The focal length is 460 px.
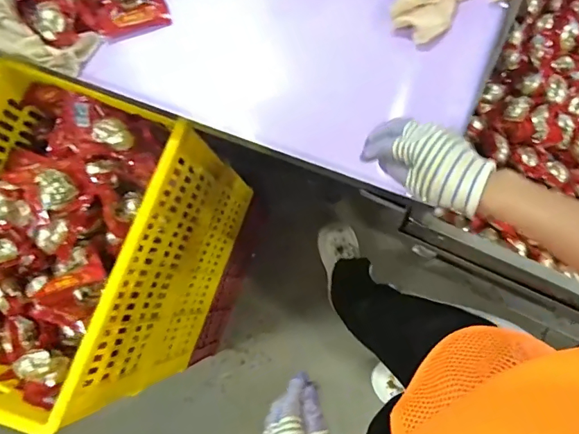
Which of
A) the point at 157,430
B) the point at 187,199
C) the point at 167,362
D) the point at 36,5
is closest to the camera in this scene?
the point at 36,5

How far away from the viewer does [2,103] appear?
2.514 feet

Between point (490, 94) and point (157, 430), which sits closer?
point (490, 94)

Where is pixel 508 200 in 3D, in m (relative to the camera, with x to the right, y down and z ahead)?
(0.200, -0.015, 0.399)

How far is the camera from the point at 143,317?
0.822 meters

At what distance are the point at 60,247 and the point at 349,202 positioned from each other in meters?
0.887

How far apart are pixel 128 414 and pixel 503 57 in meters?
1.301

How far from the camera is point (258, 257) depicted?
53.86 inches

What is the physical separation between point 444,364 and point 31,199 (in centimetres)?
58.3

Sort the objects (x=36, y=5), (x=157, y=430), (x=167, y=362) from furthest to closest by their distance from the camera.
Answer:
(x=157, y=430) → (x=167, y=362) → (x=36, y=5)

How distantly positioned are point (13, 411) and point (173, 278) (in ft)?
0.984

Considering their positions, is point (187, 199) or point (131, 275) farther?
point (187, 199)

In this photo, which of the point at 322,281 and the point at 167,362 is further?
the point at 322,281

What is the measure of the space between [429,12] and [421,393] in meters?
0.497

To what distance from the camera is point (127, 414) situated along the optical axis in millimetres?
1370

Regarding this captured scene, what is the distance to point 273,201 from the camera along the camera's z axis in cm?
138.8

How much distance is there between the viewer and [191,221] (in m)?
0.882

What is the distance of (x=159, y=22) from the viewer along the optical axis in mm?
700

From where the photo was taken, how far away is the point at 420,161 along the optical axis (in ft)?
1.459

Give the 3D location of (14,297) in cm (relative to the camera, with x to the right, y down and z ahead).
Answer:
(-39.6, 11.7, 75.3)

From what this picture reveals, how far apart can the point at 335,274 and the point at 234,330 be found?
385 millimetres

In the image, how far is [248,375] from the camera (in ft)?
4.554

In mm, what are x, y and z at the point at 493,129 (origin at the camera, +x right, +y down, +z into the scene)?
(353, -151, 757)
